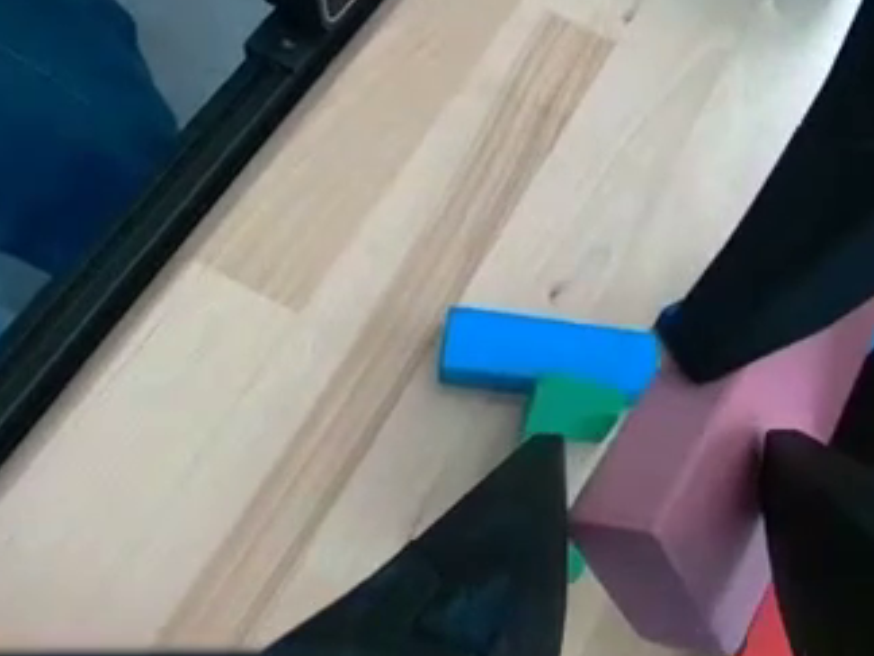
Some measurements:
Tell me which way the pink block at pixel column 667, row 527 should move sideways to be centred in the frame.
Left.
Considering only horizontal position, should the green block at pixel column 578, row 406 be moved right or left to be centred in the frame?
Left.
i need to know: does the pink block at pixel column 667, row 527 go farther from the camera or closer to the camera when it's moved to the green block at pixel column 578, row 406?
Farther.
